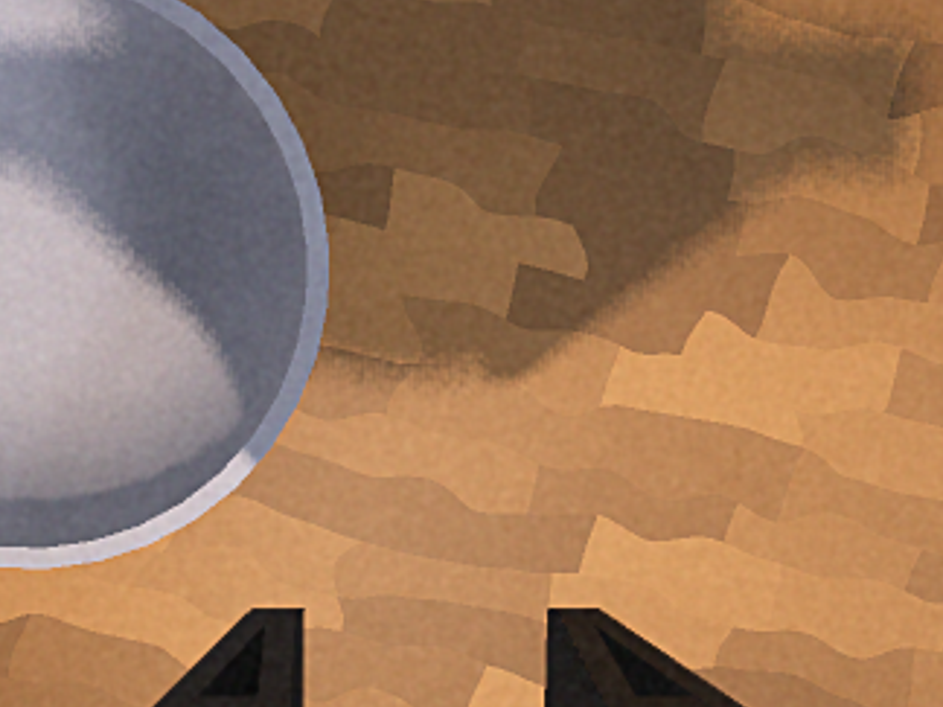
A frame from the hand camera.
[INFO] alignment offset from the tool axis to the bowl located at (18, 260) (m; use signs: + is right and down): (-0.058, -0.035)
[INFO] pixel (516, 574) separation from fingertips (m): 0.069
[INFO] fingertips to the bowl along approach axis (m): 0.062
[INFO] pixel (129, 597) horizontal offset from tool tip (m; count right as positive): -0.042
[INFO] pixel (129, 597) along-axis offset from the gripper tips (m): 0.065
